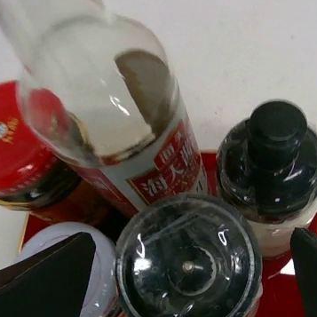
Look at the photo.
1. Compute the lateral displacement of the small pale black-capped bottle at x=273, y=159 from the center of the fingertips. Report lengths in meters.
Right: 0.036 meters
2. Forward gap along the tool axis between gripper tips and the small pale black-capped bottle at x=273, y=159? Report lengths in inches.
1.2 inches
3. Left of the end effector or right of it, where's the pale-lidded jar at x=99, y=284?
Left
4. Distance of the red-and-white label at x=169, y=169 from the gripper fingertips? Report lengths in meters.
0.035 meters
